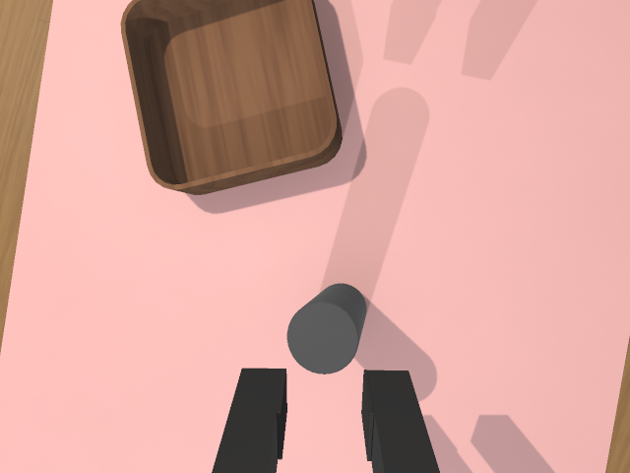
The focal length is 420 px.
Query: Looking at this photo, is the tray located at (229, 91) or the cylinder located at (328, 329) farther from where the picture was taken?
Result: The tray lies farther out.
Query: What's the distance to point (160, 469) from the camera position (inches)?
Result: I'd say 10.2 inches.
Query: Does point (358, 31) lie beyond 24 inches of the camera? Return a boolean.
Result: False
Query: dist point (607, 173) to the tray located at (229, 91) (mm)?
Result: Around 213 millimetres.
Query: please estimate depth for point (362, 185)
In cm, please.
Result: That's 24.0 centimetres.
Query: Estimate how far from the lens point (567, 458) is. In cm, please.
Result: Point (567, 458) sits about 22.1 centimetres away.
